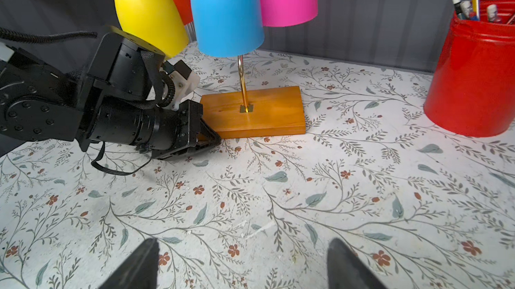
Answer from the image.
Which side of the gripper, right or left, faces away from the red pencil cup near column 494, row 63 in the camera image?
left

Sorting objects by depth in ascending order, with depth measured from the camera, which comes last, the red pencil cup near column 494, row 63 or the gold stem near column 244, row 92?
the gold stem

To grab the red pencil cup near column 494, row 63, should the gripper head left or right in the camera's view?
right

